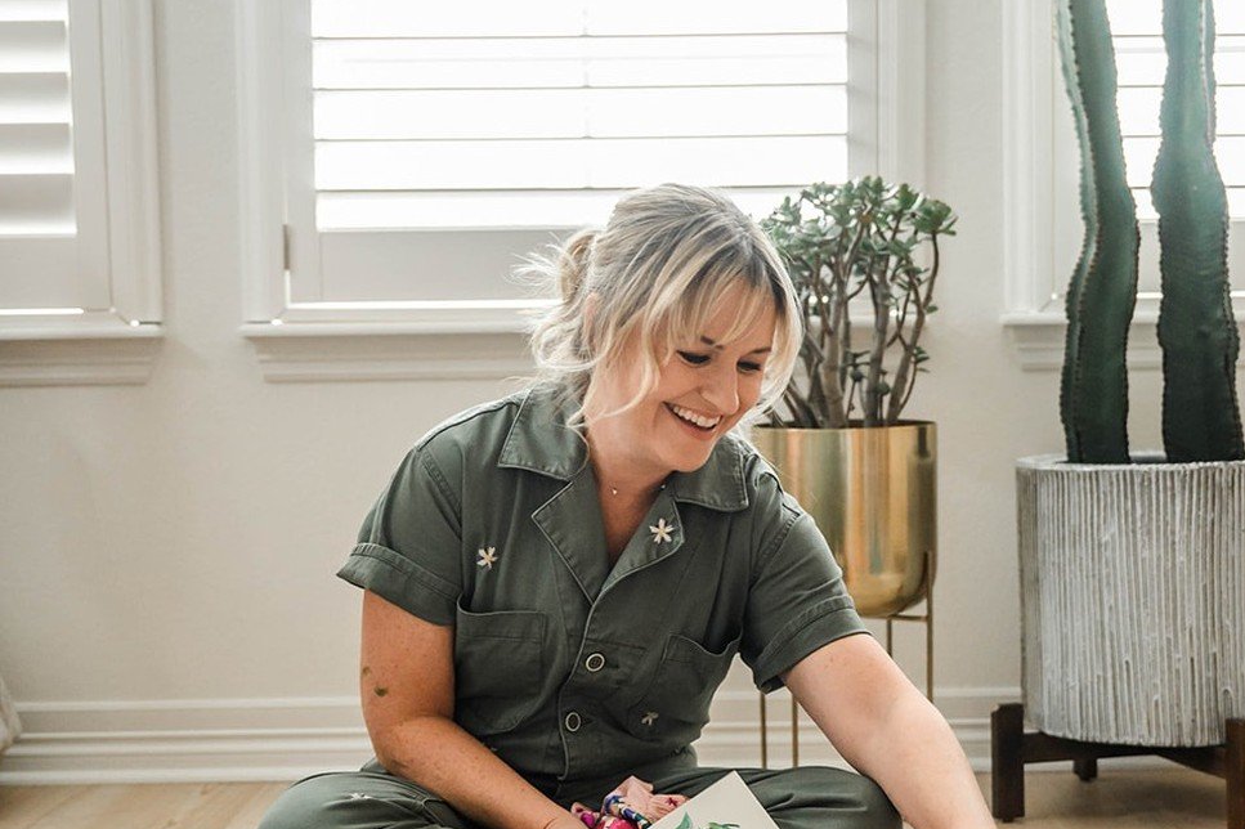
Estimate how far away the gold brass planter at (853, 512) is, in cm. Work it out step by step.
Edges: (870, 425), (870, 620)
Actual size: about 26.2 cm
Size in pixels = 620 - 425 = 195 px
Focal length: about 1660 px
Distance = focal length * actual size / size in pixels = 1660 * 26.2 / 195 = 223.0 cm
